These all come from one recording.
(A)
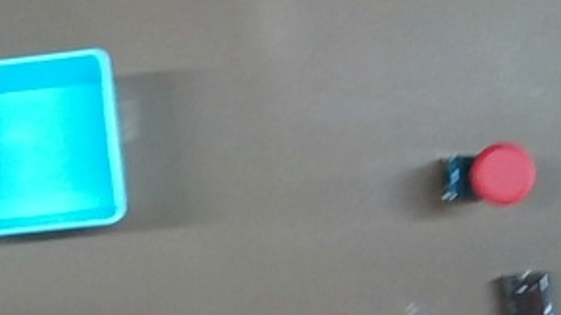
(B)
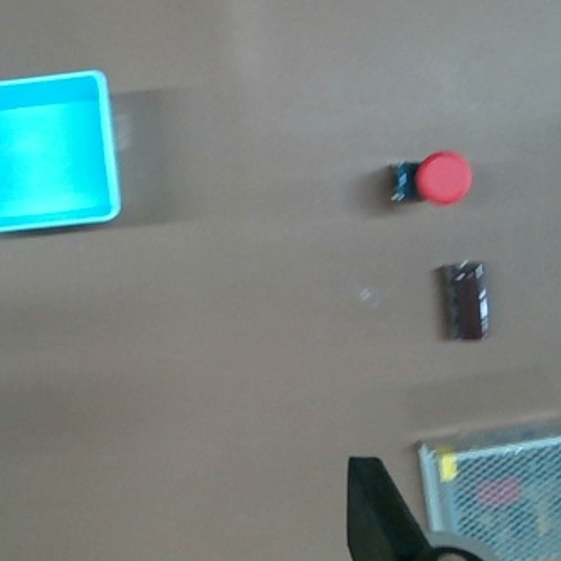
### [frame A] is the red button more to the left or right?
right

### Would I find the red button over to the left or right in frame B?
right

